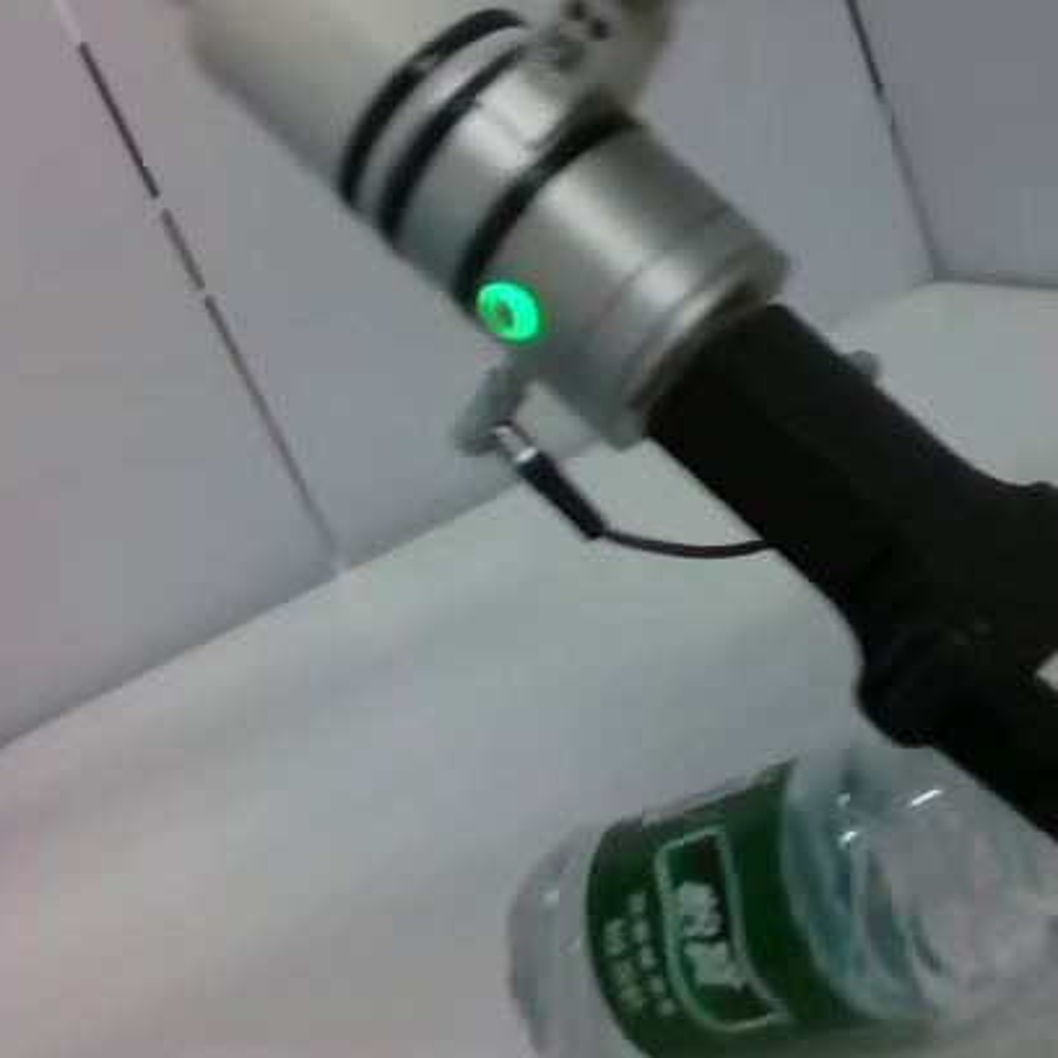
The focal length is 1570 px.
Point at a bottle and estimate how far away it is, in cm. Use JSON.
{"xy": [856, 887], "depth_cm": 34.6}
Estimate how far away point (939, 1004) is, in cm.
34.5
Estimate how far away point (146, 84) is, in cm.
79.0
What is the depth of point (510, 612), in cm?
73.0
